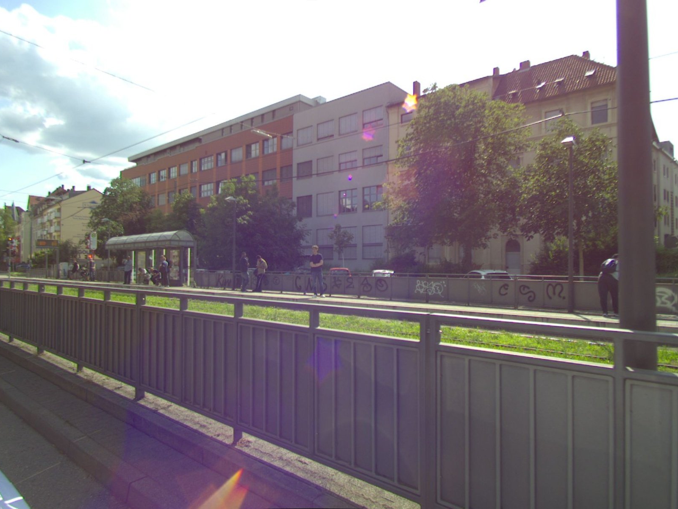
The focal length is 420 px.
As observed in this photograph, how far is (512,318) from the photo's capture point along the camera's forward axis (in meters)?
10.5

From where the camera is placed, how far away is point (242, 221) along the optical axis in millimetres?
39030

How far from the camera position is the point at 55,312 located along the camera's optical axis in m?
5.06

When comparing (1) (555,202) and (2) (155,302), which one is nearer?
(2) (155,302)

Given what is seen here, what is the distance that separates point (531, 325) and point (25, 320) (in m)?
10.0

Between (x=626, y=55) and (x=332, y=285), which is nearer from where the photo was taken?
(x=626, y=55)

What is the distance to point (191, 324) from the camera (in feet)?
35.7

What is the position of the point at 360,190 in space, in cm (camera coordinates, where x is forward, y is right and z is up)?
(4745, 234, 694)

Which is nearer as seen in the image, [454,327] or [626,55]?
[626,55]

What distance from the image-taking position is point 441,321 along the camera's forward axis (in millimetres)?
11570

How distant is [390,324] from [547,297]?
4.70 m

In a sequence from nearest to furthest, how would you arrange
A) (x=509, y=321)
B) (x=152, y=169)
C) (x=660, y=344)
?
(x=660, y=344) < (x=509, y=321) < (x=152, y=169)

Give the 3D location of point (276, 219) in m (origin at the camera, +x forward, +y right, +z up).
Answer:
(40.64, -6.03, 3.25)

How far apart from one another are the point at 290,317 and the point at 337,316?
164cm

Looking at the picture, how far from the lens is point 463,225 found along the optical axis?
2693 cm

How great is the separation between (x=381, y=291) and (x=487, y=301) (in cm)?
385

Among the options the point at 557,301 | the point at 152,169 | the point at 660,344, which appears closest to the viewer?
the point at 660,344

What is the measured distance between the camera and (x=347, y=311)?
13.5m

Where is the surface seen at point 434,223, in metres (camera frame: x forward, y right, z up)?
(26.89, 5.94, 1.91)

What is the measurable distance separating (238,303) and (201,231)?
1073 inches

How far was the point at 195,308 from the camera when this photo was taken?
1567 centimetres

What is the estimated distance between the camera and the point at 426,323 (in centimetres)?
1177

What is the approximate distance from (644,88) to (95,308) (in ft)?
55.4
